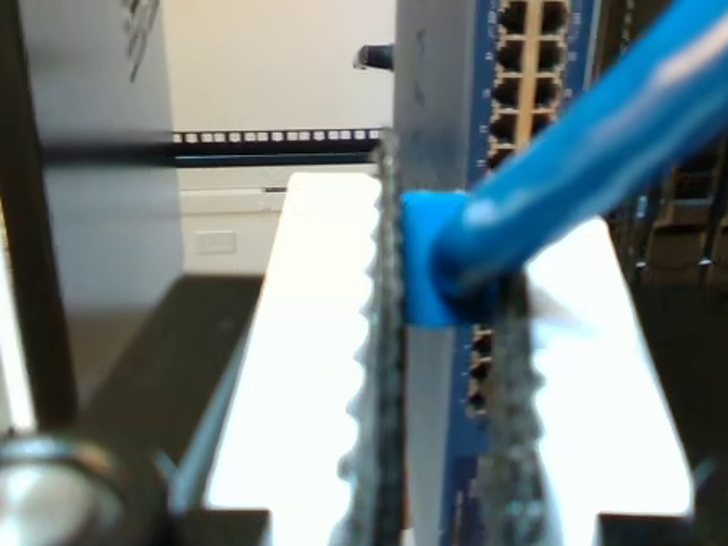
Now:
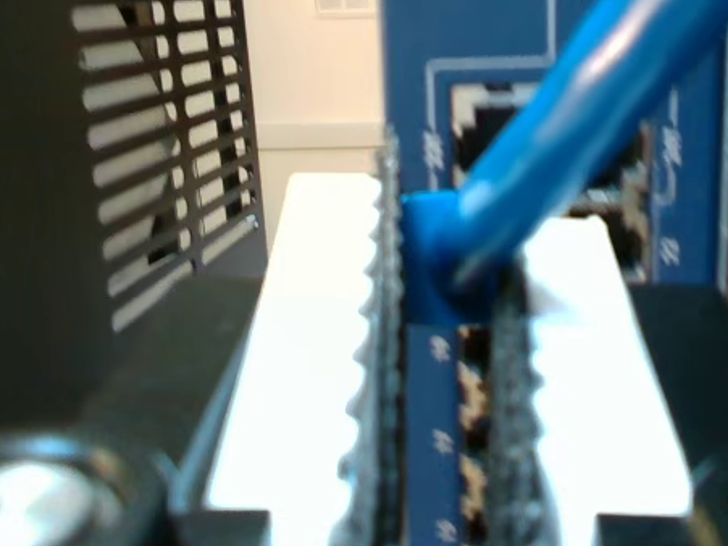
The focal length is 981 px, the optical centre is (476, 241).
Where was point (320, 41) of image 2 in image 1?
out of view
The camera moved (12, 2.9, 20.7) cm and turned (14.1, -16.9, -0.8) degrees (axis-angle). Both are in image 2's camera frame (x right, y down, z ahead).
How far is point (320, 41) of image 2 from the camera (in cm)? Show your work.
In image 1: out of view, so can't triangulate
Estimated depth ≈ 260.6 cm
